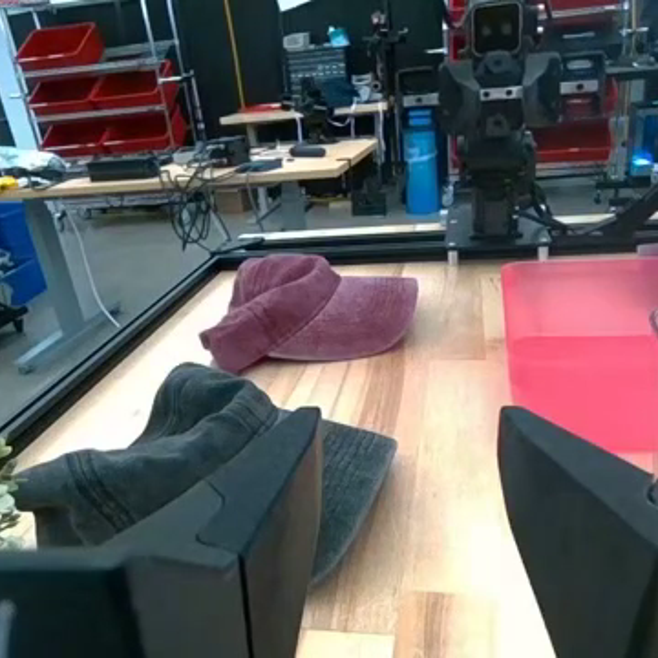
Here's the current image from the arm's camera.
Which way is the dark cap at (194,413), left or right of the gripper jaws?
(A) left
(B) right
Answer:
A
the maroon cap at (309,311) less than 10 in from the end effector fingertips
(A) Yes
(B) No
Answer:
B
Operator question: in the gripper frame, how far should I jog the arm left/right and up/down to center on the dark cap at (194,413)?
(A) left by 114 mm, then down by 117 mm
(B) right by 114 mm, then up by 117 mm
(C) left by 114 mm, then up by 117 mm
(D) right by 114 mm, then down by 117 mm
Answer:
A
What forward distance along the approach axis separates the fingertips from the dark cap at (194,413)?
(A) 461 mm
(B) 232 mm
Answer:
B
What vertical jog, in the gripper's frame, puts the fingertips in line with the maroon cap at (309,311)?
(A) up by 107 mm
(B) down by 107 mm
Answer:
B
